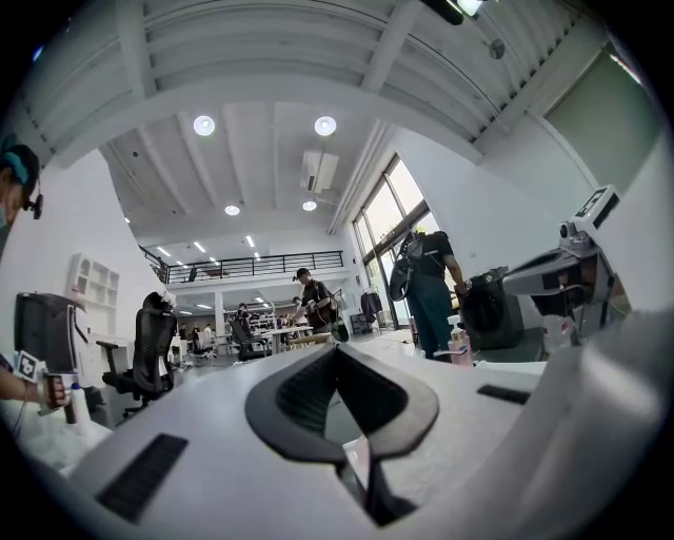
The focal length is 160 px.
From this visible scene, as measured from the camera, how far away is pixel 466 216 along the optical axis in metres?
2.126

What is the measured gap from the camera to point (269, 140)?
12.936 ft

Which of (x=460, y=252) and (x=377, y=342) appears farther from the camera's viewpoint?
(x=377, y=342)

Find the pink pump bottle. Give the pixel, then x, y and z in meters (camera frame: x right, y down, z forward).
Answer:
(458, 342), at (0.355, 0.215, 0.358)

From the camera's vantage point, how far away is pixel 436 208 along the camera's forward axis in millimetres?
2646

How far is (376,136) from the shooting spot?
350.5 cm

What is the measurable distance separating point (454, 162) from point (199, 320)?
921.5 cm

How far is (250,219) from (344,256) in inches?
177.80

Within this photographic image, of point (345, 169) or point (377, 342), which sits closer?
point (377, 342)

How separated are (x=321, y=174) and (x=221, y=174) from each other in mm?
3642

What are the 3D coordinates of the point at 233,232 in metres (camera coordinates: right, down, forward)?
(-4.263, -1.448, 6.014)

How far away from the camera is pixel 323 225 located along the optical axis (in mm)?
7527

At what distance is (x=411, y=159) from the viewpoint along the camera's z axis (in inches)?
117.48

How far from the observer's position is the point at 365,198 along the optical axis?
552.3 centimetres

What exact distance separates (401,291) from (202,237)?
7506 mm

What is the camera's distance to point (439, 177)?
2.448 metres

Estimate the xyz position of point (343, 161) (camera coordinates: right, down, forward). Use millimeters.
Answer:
(346, -3616, 4894)
